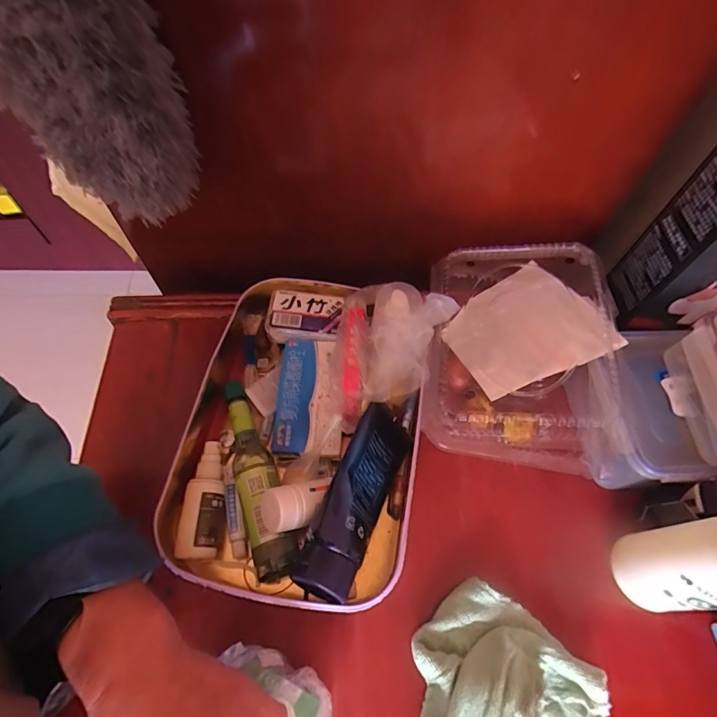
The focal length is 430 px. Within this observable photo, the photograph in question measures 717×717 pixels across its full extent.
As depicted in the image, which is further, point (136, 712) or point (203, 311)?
point (203, 311)

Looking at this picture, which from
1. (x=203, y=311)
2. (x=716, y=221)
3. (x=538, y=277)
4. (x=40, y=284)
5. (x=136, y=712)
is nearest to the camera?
(x=136, y=712)

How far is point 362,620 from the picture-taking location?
36.4 centimetres

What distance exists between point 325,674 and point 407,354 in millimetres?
274

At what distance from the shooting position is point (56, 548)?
24.2 centimetres

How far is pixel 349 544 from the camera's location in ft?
1.07

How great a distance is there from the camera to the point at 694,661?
14.53 inches

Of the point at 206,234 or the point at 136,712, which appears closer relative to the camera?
the point at 136,712

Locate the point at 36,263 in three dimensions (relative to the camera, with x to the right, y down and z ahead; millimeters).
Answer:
(-967, -287, 1279)

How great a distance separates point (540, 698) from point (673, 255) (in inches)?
15.37

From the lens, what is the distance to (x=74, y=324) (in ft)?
4.66

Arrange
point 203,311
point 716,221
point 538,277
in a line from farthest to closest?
point 203,311 → point 538,277 → point 716,221

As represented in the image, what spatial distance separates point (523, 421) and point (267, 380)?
27.1cm

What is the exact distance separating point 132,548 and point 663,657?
45.1 cm

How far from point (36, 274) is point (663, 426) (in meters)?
1.58

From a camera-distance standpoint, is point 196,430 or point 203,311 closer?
point 196,430

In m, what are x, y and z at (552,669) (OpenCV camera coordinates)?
(0.160, 0.257, 0.351)

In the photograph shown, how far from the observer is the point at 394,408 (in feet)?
1.42

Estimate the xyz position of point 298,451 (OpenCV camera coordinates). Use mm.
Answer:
(-56, 88, 398)

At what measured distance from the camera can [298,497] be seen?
13.89 inches

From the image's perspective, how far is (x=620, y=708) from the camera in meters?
0.36

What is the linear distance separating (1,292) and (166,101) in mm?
1349

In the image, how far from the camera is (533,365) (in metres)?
0.43
